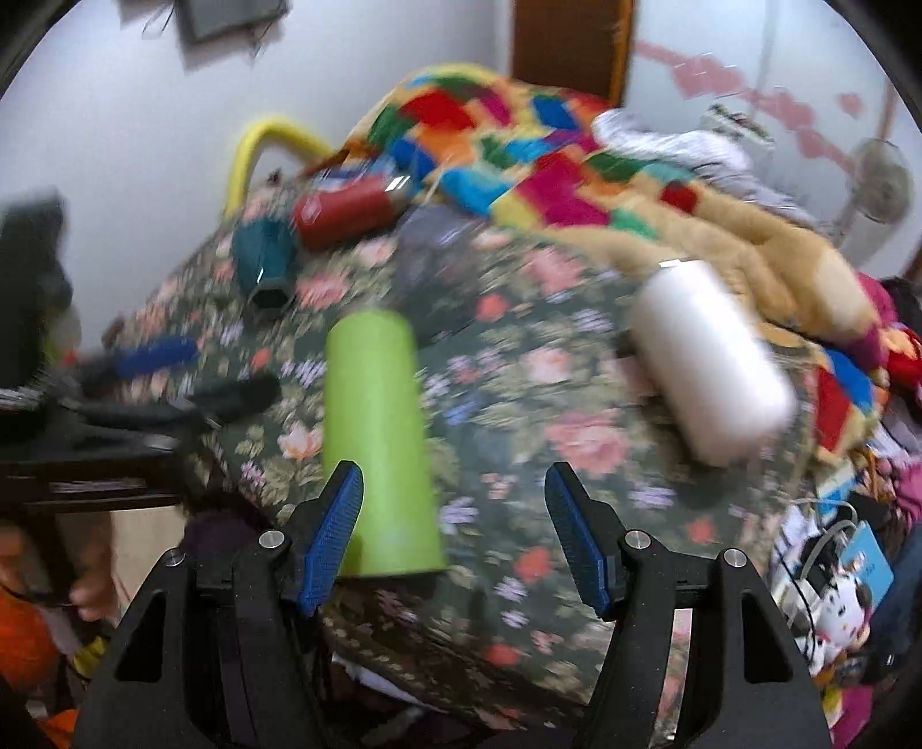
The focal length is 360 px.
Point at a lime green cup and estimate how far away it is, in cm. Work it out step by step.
Position in the image: (373, 417)
Opposite edges: (323, 451), (425, 436)
Apparent size = sqrt((425 - 323)^2 + (451 - 436)^2) = 103 px
True size ≈ 5.9 cm
Depth = focal length * true size / apparent size = 360 * 5.9 / 103 = 20.6 cm
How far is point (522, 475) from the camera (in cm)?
22.5
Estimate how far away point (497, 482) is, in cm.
22.3
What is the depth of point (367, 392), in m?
0.201
